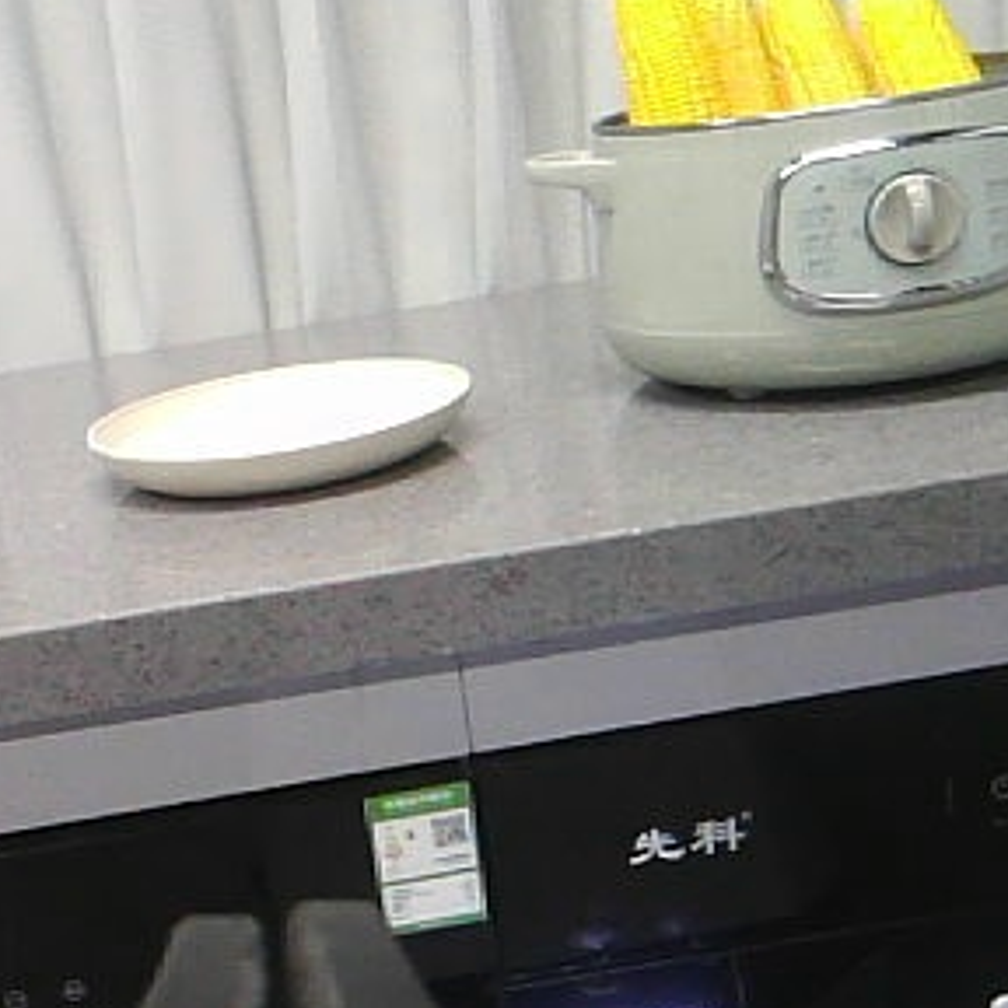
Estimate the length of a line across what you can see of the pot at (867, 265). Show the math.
True span ≈ 12.4 cm
Opposite edges: (841, 107), (886, 379)
Span in the image = √((886 − 841)² + (379 − 107)²) = 276 px
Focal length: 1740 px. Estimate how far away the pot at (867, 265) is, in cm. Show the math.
Depth = focal length × true span ÷ span in the image = 1740 × 12.4 ÷ 276 = 78.2 cm
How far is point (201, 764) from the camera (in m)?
0.720
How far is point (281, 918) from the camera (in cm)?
74.7
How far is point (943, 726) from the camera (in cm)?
73.7
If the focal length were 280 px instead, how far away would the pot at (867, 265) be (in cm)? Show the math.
Depth = focal length × true span ÷ span in the image = 280 × 12.4 ÷ 276 = 12.6 cm
